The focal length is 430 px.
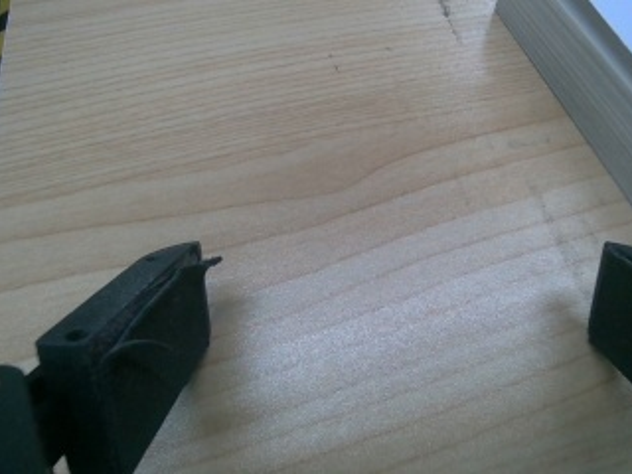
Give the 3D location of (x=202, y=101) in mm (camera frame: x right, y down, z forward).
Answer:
(-35, -42, 137)

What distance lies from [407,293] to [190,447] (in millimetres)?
59

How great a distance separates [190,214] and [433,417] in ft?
0.262

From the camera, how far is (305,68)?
13.9cm

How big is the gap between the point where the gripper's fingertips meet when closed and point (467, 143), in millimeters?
43

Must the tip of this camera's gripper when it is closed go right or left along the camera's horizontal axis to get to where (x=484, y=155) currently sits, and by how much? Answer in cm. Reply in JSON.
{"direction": "right", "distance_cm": 2.9}

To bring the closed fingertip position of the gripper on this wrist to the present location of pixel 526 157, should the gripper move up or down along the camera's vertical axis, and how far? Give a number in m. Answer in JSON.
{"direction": "up", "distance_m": 0.030}

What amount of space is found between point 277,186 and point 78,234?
0.055 meters

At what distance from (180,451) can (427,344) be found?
59 millimetres

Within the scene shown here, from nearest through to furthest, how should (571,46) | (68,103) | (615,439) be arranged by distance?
(615,439)
(571,46)
(68,103)

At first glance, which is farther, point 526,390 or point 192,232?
point 192,232

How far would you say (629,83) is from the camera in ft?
0.326

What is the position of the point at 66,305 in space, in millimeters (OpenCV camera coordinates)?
(-61, 17, 111)

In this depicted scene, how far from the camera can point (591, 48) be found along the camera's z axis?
4.24 inches

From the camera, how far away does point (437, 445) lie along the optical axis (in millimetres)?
89

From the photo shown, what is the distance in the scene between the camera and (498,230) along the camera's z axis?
0.108m

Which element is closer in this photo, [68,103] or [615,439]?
[615,439]

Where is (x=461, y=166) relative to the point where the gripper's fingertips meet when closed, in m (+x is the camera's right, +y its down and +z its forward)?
(0.022, -0.027, 0.005)

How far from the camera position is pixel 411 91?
0.131 m

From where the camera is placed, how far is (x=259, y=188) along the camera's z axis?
0.121 m

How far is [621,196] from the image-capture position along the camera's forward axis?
0.109 metres

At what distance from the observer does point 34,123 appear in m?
0.138

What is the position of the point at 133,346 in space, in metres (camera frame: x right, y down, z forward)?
(-0.027, 0.017, 0.067)

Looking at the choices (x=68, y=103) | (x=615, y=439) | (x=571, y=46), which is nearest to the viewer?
(x=615, y=439)

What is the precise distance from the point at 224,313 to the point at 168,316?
0.029 m

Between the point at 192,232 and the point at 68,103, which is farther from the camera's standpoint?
the point at 68,103
